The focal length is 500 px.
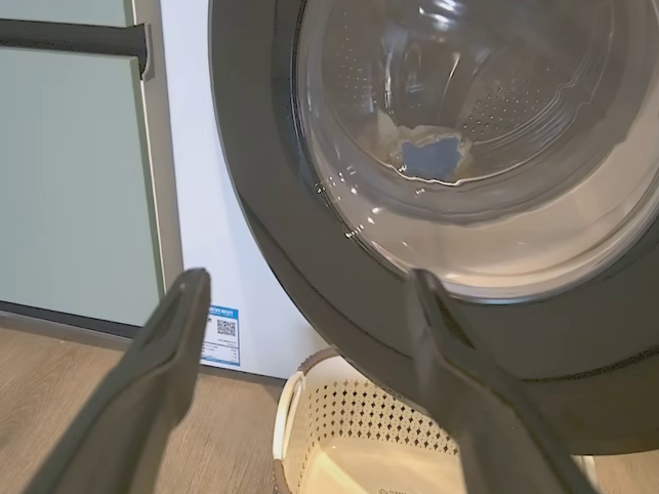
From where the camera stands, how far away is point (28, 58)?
0.52 metres

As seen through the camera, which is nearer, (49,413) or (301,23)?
(301,23)

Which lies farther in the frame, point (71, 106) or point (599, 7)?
point (71, 106)

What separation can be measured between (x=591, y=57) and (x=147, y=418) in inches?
18.66

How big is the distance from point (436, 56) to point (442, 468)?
488mm

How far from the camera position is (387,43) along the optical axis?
0.47 metres

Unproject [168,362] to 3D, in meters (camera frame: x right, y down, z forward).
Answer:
(-0.025, 0.018, 0.078)

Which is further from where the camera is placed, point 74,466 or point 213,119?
point 213,119

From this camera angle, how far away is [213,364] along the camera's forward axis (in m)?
0.74

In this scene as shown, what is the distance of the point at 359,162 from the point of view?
52.9cm

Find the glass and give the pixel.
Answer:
[429, 154]

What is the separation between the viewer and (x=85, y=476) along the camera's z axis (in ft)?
0.20

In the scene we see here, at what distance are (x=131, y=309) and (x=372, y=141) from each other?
1.388 ft

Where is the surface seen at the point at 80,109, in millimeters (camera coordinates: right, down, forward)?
(-277, -153, 538)

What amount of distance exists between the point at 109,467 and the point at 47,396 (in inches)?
31.40

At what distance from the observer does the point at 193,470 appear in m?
0.64

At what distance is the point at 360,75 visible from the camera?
486mm

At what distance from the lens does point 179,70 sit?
19.57 inches
